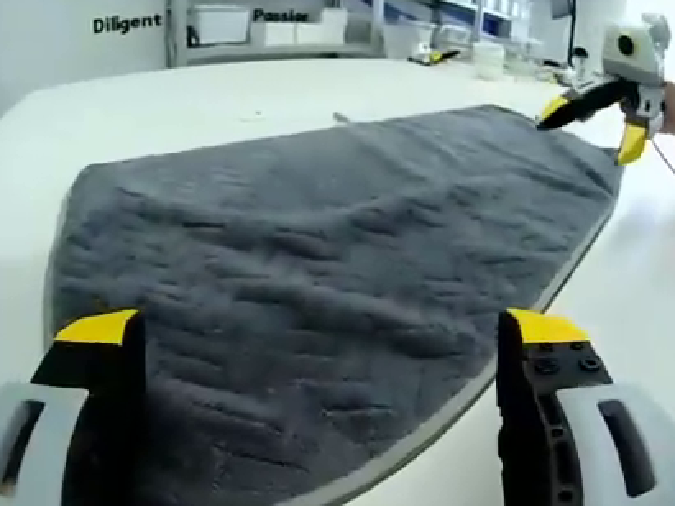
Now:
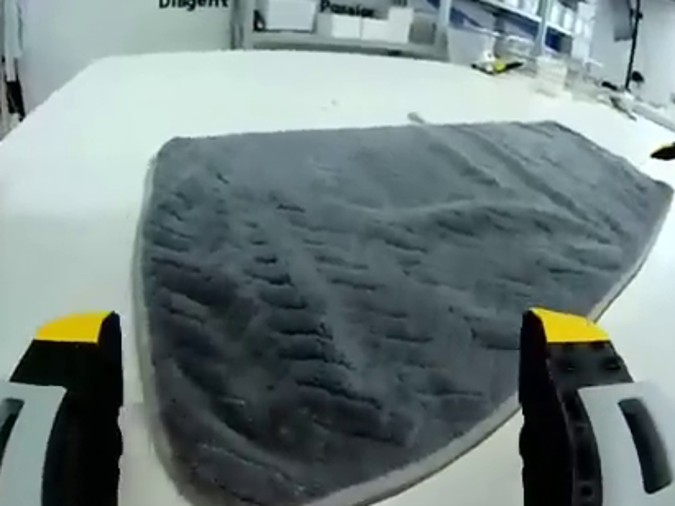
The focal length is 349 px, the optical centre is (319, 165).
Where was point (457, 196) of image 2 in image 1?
[379, 193]
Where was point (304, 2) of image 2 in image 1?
[237, 13]
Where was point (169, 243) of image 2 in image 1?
[76, 273]
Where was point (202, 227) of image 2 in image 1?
[107, 253]
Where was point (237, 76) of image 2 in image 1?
[163, 95]
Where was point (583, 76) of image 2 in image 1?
[523, 57]
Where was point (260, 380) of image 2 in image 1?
[154, 405]
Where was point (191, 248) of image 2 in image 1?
[95, 276]
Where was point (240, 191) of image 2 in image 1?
[150, 213]
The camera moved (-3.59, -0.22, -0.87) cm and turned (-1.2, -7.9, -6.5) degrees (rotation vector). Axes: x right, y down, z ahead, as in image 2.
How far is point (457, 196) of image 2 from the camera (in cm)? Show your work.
Same point in image 1: (379, 193)
Lens distortion: too large to triangulate
Depth ≈ 29.3 cm
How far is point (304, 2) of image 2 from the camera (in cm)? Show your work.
Same point in image 1: (237, 13)
Lens distortion: too large to triangulate
Depth ≈ 228.1 cm
